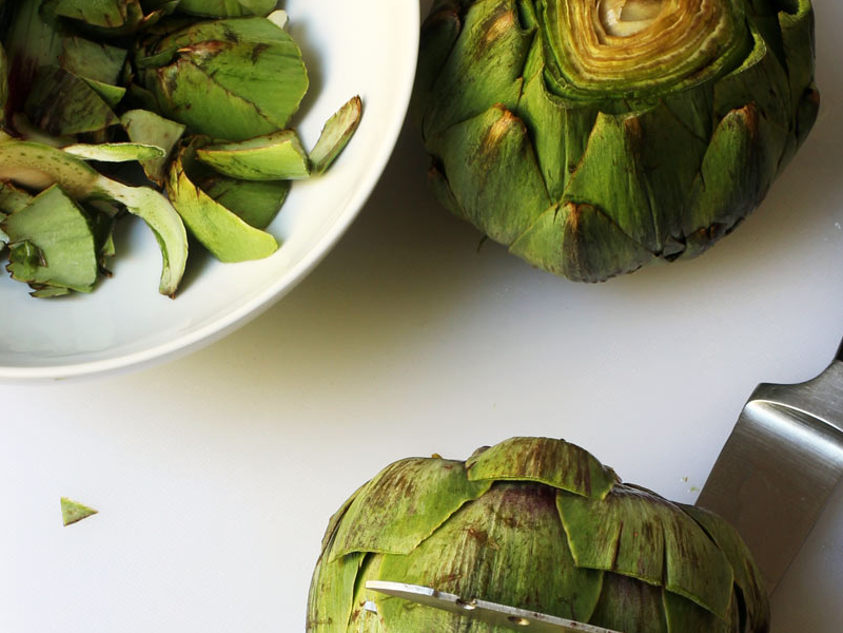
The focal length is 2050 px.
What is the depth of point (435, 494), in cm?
46.6
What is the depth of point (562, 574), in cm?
45.4
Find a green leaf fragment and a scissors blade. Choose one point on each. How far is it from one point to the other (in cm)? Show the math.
Green leaf fragment: at (223, 76), depth ≈ 52.2 cm
Scissors blade: at (572, 632), depth ≈ 44.4 cm
Difference across the image ≈ 16.3 cm
Depth difference = 52.2 − 44.4 = 7.8 cm
Straight-line distance = √(difference across the image² + depth difference²) = √(16.3² + 7.8²) = 18.1 cm
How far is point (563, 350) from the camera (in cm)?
56.7
